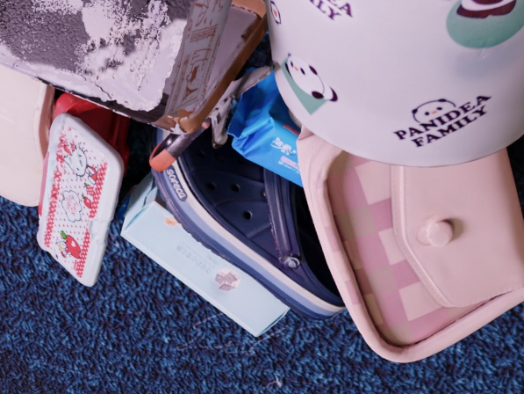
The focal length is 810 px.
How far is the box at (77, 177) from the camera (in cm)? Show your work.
Edge pixels: (102, 107), (63, 267)
True size ≈ 15.6 cm
Size in pixels = √((102 − 63)² + (267 − 107)²) = 165 px
Depth = focal length × true size ÷ size in pixels = 810 × 15.6 ÷ 165 = 76.6 cm
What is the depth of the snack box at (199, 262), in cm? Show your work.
Edge pixels: (128, 197), (268, 330)
True size ≈ 18.3 cm
Size in pixels = √((268 − 128)² + (330 − 197)²) = 193 px
Depth = focal length × true size ÷ size in pixels = 810 × 18.3 ÷ 193 = 76.8 cm
